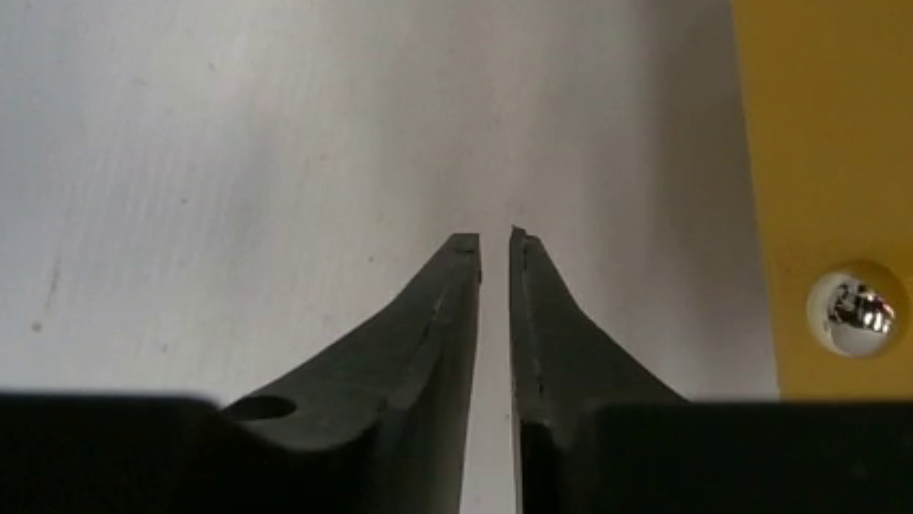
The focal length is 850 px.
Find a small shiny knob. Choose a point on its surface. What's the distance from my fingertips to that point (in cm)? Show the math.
Where the fingertips would meet: pixel (491, 254), depth ≈ 14.9 cm
Small shiny knob: pixel (851, 314), depth ≈ 18.7 cm
Forward = object depth - fingertip depth = 18.7 - 14.9 = 3.8 cm
Right of the fingertips ≈ 7.8 cm
Down from the fingertips ≈ 1.8 cm
Straight-line distance = √(forward² + right² + down²) = √(3.8² + 7.8² + 1.8²) = 8.9 cm
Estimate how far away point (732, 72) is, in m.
0.333
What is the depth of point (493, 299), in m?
0.297
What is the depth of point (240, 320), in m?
0.259
